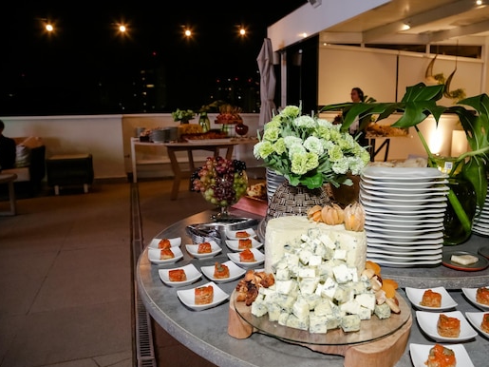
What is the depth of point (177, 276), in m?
1.50
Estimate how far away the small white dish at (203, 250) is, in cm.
178.0
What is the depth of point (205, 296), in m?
1.34
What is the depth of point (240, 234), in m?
2.00
